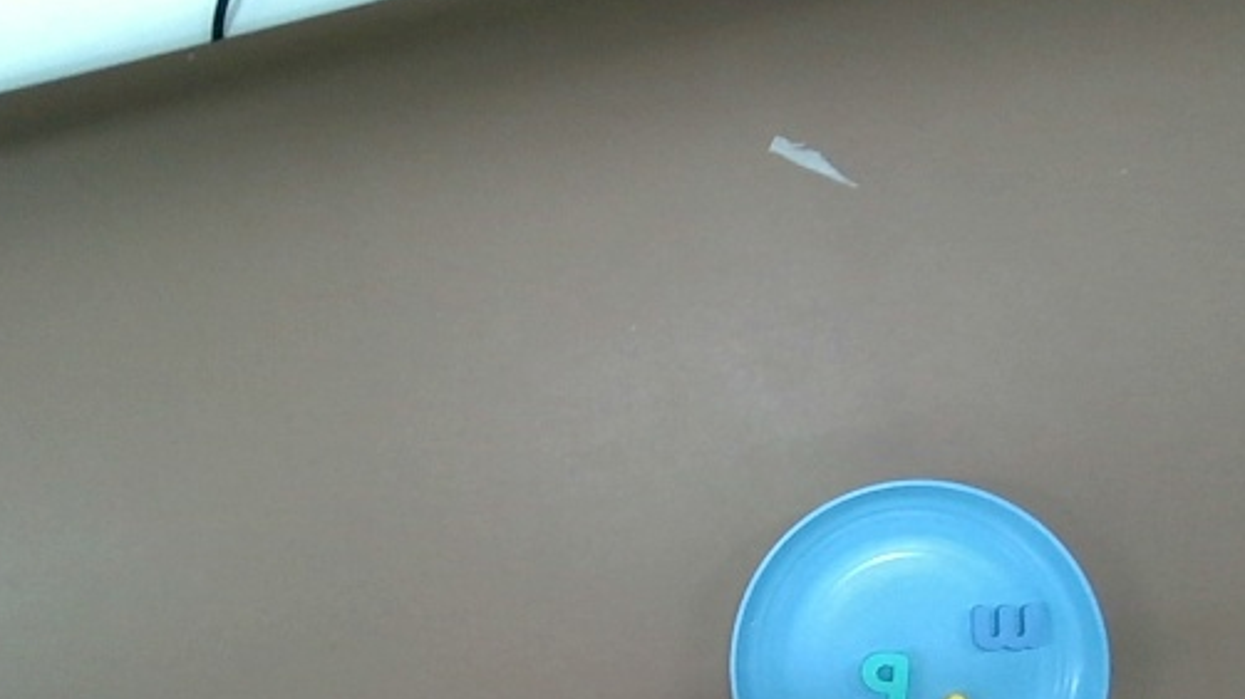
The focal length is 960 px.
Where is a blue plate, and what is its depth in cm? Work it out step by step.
Pixel: (921, 655)
Edges: (732, 668), (1107, 668)
Apparent span = 1107 - 732 = 375 px
Actual span: about 19.7 cm
Depth = focal length * actual span / apparent span = 960 * 19.7 / 375 = 50.4 cm
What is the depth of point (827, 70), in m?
0.540
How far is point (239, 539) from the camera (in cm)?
55.8
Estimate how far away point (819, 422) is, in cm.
53.6
